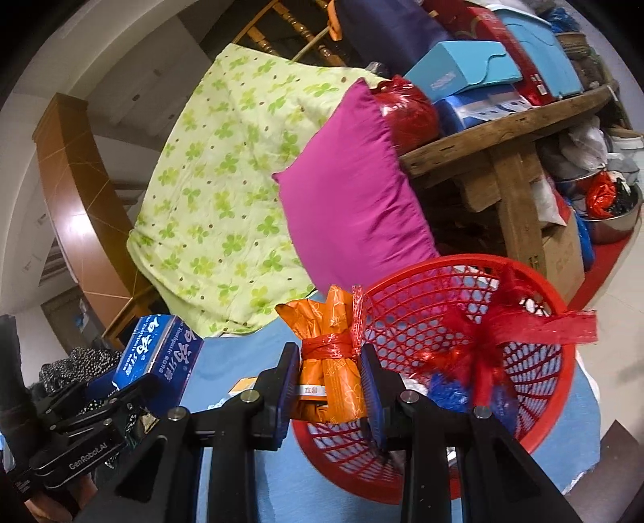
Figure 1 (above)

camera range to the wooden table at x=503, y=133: 30 cm
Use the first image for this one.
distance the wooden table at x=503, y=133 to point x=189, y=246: 128 cm
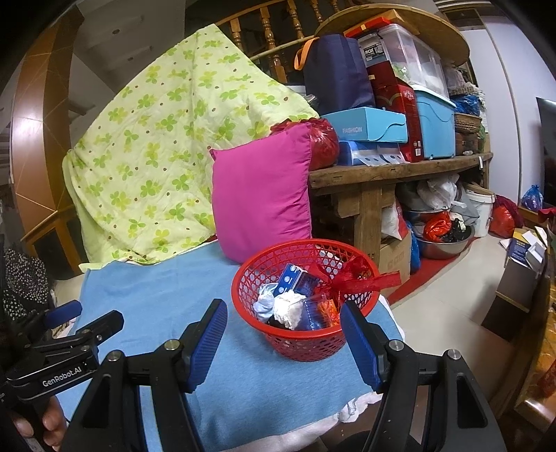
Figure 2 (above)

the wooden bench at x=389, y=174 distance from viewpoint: 59 cm
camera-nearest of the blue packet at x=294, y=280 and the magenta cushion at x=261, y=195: the blue packet
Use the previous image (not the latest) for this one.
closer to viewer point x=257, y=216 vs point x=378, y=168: point x=378, y=168
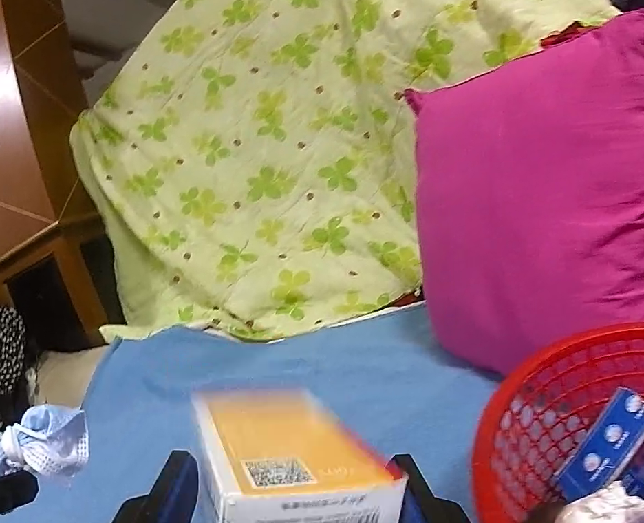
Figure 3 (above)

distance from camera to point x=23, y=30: 102 cm
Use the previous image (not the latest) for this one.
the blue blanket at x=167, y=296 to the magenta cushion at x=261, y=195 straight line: 42 cm
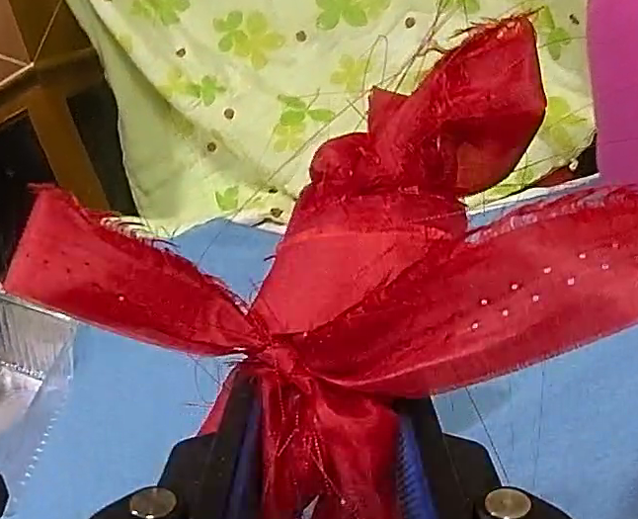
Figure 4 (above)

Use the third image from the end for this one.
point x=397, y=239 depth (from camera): 85 cm
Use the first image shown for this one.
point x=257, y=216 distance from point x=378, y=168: 89 cm
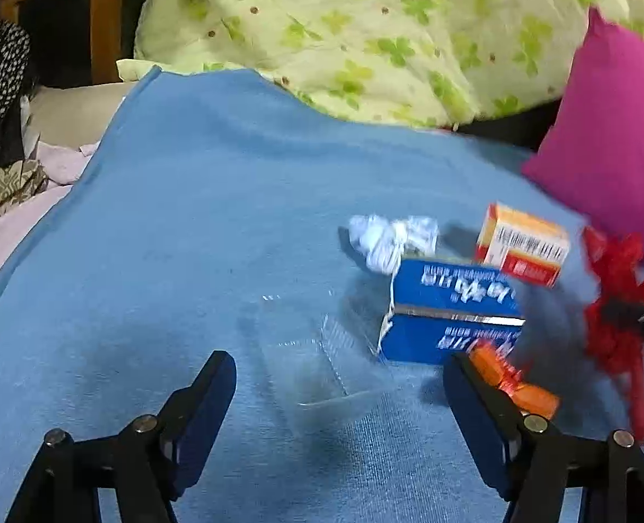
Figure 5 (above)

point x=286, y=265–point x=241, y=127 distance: 27 cm
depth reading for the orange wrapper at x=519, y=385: 17 cm
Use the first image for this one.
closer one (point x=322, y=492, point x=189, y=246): point x=322, y=492
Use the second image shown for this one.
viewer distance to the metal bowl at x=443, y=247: 101 cm
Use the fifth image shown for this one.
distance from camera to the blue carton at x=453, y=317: 19 cm
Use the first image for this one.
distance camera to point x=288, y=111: 62 cm
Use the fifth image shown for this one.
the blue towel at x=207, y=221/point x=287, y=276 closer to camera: point x=287, y=276
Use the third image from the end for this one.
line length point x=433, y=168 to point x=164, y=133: 92 cm
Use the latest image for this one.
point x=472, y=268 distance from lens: 22 cm
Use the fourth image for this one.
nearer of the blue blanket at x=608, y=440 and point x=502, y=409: the blue blanket at x=608, y=440
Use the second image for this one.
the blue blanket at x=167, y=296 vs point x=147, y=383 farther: the blue blanket at x=167, y=296
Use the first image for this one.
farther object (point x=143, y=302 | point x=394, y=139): point x=143, y=302
